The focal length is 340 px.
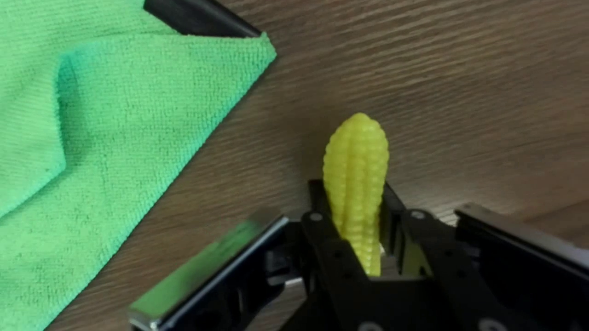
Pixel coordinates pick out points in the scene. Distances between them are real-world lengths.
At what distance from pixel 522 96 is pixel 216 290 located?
7.00 inches

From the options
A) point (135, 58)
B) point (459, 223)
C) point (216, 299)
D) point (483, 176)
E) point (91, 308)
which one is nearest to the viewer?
point (216, 299)

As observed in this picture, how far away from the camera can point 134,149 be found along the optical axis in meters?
0.174

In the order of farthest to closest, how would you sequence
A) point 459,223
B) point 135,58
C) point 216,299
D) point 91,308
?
point 91,308, point 135,58, point 459,223, point 216,299

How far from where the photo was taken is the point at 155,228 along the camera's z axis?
0.195 metres

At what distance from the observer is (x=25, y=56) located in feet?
0.523

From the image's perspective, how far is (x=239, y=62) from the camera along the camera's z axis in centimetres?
15.4

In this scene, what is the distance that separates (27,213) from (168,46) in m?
0.126

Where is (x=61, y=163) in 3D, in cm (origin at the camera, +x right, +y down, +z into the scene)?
(-11.7, -0.2, 16.9)

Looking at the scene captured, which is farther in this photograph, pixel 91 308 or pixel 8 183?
pixel 91 308

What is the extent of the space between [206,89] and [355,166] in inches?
3.14

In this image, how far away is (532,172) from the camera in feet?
0.631

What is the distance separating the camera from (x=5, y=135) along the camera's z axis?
0.170 m

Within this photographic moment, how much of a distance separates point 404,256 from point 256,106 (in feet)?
0.332

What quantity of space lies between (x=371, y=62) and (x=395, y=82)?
1.6 centimetres

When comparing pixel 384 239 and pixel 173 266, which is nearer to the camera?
pixel 384 239

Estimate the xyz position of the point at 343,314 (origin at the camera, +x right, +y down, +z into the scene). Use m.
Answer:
(0.010, 0.032, 0.073)

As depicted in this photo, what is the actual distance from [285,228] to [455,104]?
0.385 feet

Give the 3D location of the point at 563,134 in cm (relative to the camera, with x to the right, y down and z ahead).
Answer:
(14.6, -1.8, 18.5)

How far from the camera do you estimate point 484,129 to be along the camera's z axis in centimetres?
18.2

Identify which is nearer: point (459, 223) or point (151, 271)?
point (459, 223)

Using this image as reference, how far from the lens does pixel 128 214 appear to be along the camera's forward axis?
18.7 centimetres

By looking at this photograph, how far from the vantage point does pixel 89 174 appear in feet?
0.587
